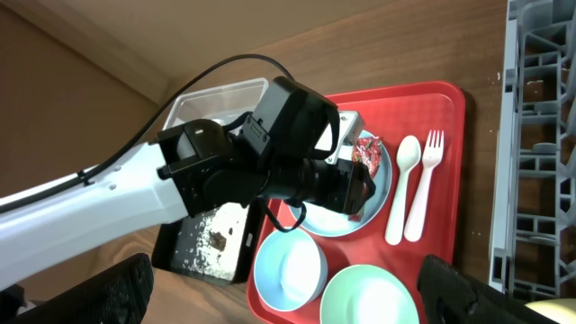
Is the white plastic fork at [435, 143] left or right of the robot hand? Reply in plain English.
Right.
Is the light blue plate at [327, 223] left or right of the robot hand? Reply in plain English.
Right.
Is the red tray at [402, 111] left or right of the robot hand? Reply in plain English.
Right.
